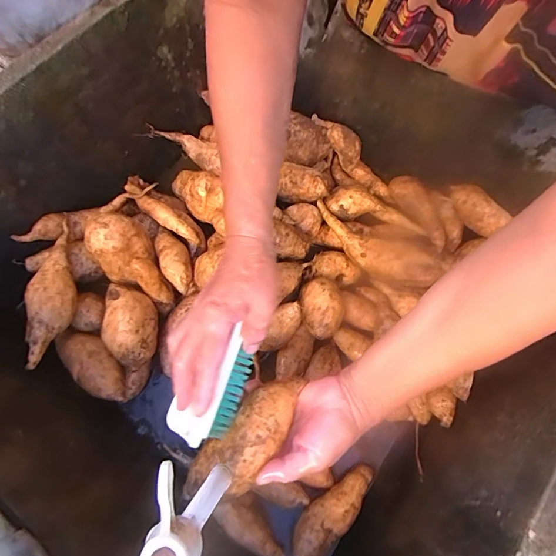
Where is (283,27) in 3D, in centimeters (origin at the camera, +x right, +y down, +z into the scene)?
(0.5, -20.9, 30.5)

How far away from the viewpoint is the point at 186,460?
0.42m

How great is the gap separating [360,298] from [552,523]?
283 mm

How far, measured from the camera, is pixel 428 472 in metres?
0.36

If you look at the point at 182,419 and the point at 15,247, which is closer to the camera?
the point at 182,419

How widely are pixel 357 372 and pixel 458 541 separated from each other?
0.473 ft

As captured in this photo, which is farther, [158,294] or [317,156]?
[317,156]

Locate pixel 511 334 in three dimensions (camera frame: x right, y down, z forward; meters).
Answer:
(0.170, 0.041, 0.267)

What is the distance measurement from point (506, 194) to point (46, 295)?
1.873 ft

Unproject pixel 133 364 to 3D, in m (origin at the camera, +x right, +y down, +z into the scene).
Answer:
(-0.169, 0.101, 0.426)

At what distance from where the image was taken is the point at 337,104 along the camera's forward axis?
21.05 inches

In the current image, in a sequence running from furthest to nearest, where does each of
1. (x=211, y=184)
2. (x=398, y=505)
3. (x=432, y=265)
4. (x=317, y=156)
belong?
1. (x=317, y=156)
2. (x=211, y=184)
3. (x=432, y=265)
4. (x=398, y=505)

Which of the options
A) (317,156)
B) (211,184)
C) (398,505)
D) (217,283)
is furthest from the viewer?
(317,156)

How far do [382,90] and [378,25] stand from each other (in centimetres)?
20.8

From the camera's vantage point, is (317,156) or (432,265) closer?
(432,265)

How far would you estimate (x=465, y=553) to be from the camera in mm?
270

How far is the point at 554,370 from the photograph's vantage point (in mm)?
317

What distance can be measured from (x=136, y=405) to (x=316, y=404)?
24.7 centimetres

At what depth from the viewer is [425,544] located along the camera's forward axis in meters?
0.31

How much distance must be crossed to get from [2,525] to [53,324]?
224 mm

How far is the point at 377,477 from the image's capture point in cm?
42.8

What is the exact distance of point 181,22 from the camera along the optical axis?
486mm

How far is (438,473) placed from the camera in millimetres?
350
